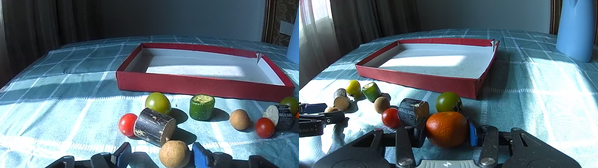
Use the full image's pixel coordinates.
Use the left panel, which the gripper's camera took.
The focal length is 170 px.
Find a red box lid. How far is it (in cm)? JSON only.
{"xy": [203, 85], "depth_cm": 24.9}
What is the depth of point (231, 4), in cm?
93.4
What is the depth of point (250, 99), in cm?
25.4
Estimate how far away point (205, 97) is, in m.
0.214
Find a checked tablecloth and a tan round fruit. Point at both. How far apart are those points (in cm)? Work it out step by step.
Checked tablecloth: at (53, 106), depth ≈ 23.7 cm
Tan round fruit: at (174, 154), depth ≈ 14.0 cm
Difference across the image ≈ 19.2 cm
Depth difference = 23.7 − 14.0 = 9.7 cm
Total distance = √(difference across the image² + depth difference²) = √(19.2² + 9.7²) = 21.5 cm
